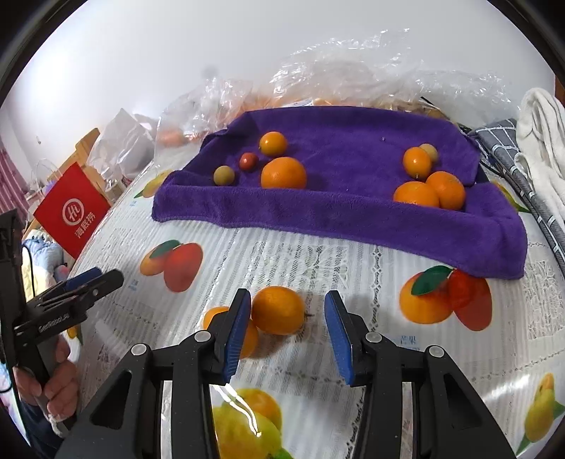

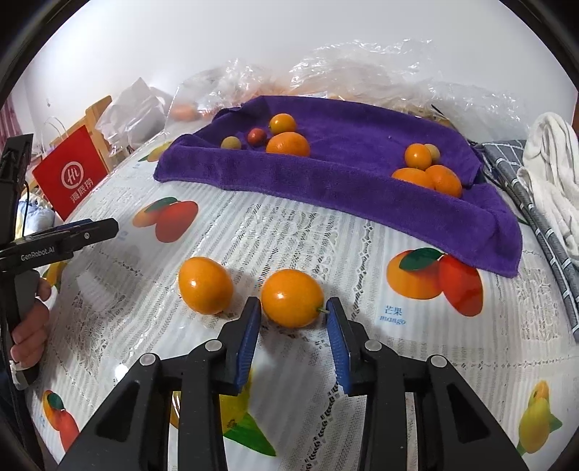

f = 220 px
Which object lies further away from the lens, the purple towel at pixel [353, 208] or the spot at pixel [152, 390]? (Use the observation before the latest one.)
the purple towel at pixel [353, 208]

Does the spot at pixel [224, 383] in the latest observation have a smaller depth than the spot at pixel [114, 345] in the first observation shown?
yes

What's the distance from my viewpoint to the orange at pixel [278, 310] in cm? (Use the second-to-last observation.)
about 11.9 cm

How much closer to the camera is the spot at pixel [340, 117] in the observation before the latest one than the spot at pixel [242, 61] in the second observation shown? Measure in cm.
4.5 cm

